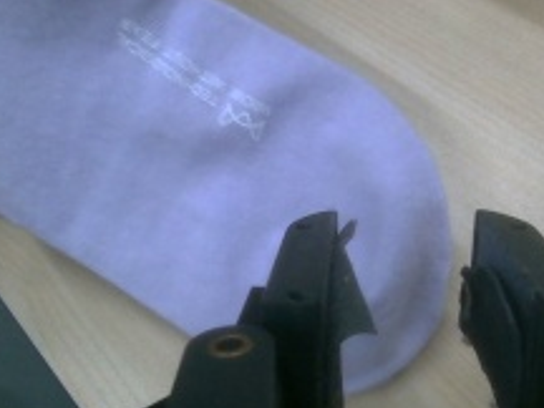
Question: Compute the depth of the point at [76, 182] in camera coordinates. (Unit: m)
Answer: 0.180 metres

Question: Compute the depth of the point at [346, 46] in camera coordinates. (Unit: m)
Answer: 0.182 metres

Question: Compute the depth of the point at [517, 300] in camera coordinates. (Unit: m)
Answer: 0.072 metres

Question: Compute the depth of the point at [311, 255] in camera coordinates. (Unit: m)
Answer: 0.085 metres

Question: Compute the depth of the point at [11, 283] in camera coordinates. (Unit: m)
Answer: 0.199 metres

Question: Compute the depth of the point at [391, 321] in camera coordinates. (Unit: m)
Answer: 0.132 metres

